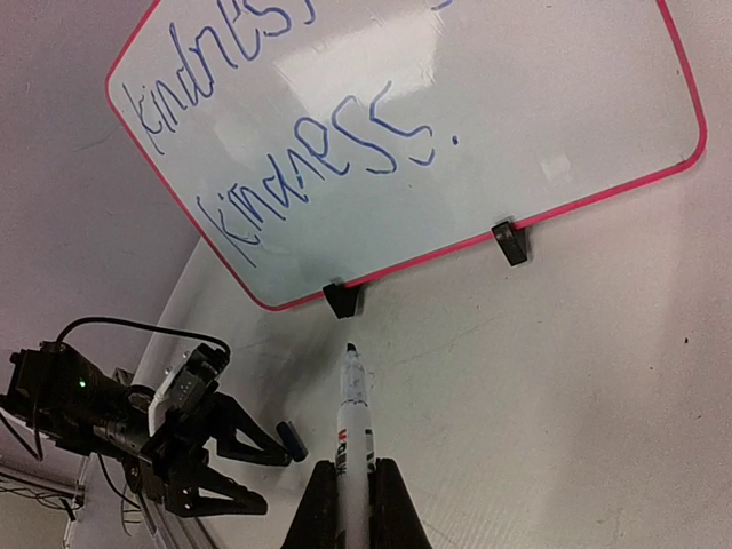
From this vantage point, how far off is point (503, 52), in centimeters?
19.3
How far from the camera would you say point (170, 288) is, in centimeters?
74.1
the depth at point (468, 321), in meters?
0.275
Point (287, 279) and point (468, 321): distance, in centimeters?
17.3
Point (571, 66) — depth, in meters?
0.183
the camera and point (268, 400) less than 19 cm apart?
no
